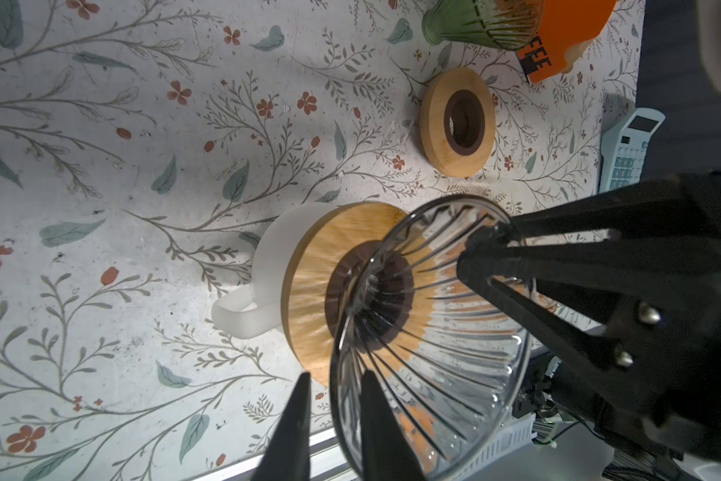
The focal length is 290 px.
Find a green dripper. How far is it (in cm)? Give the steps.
Position in the image: (467, 16)
Endpoints: (436, 4), (543, 4)
Span in the image = 543 − 436 = 107 px
Physical span ≈ 9.0 cm
Distance = focal length × physical span ÷ span in the image = 290 × 9.0 ÷ 107 = 24.4 cm
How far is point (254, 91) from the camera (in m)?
0.221
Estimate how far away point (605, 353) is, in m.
0.117
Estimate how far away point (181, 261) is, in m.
0.206
